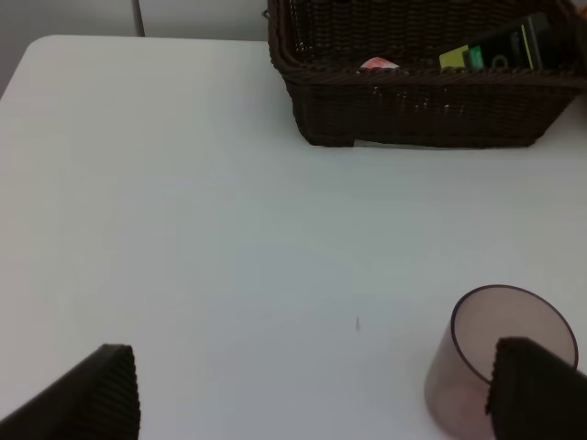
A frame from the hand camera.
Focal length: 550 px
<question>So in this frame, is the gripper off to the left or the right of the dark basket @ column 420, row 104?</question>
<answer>left</answer>
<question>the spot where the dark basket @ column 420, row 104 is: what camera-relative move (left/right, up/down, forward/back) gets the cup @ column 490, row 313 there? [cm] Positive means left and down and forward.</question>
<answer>1, -16, 16</answer>
